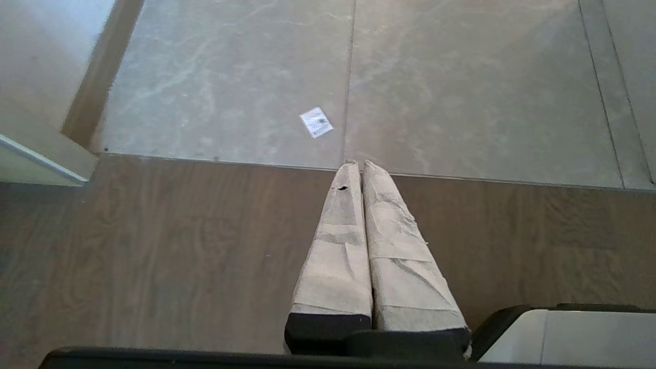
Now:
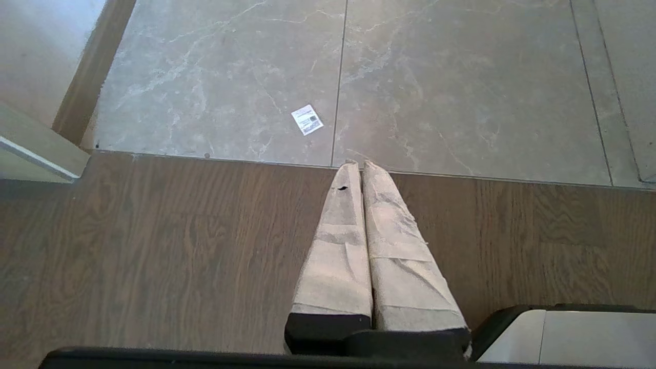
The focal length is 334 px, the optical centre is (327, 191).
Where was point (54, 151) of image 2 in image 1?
[63, 155]
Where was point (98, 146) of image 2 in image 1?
[107, 150]
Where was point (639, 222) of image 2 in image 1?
[651, 224]
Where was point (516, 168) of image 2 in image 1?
[526, 170]
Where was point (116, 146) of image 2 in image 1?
[124, 149]
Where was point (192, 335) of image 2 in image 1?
[203, 340]
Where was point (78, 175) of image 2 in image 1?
[86, 178]
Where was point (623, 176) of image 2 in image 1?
[634, 178]
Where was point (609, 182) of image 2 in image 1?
[620, 184]
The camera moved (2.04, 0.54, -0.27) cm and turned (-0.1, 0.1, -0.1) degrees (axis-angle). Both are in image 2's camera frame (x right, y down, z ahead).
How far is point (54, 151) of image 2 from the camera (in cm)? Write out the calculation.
Same point in image 1: (63, 155)
Lens distortion: small
Without the rotation = (63, 155) rotated by (0.1, -0.1, 0.1) degrees = (62, 154)
Parallax in x = 62 − 54 = 8 px, too small to triangulate
Depth ≈ 67.0 cm
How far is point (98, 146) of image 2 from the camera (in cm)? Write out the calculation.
Same point in image 1: (107, 150)
Lens distortion: small
Without the rotation = (107, 150) rotated by (0.1, -0.1, 0.1) degrees = (106, 149)
Parallax in x = 106 − 98 = 8 px, too small to triangulate
Depth ≈ 77.1 cm
